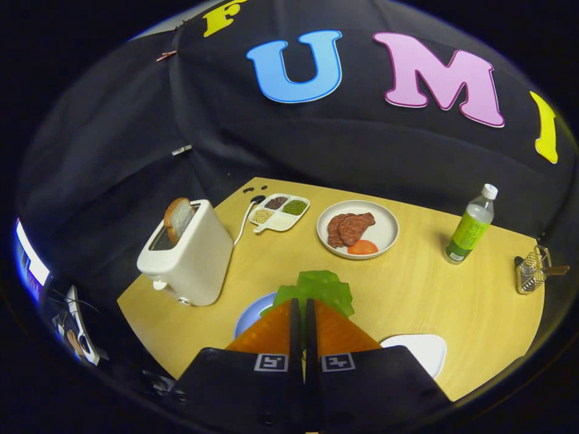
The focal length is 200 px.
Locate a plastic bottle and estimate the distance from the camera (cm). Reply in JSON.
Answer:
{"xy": [470, 226], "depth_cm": 24.4}

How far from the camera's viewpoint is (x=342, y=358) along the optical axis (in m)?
0.059

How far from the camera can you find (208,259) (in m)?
0.356

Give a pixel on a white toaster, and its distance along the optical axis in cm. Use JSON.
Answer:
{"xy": [189, 256], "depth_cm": 30.0}

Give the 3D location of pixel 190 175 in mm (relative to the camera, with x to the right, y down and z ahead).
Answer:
(-484, -237, 865)

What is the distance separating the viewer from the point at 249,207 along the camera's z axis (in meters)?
0.601

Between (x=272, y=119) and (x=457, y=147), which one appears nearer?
(x=457, y=147)

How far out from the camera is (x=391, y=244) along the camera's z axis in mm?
365

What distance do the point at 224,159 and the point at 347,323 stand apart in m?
0.888

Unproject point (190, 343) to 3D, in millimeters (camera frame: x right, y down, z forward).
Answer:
(-204, 280, 275)

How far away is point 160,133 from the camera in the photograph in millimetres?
663

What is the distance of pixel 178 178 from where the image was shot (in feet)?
2.660

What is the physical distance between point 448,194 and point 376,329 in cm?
48.7

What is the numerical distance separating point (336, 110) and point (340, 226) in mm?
376

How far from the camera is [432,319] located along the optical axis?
0.769ft

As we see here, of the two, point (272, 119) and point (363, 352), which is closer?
point (363, 352)

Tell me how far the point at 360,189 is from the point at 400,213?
182 millimetres

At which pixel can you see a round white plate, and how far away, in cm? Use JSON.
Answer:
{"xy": [383, 228], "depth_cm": 44.1}

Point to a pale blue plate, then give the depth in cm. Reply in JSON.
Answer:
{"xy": [252, 313], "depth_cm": 30.1}

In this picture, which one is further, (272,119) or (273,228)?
(272,119)

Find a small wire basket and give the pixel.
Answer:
(531, 271)

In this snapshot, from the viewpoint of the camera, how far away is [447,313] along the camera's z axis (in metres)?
0.231

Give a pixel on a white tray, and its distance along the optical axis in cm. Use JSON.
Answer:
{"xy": [421, 351], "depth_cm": 18.9}
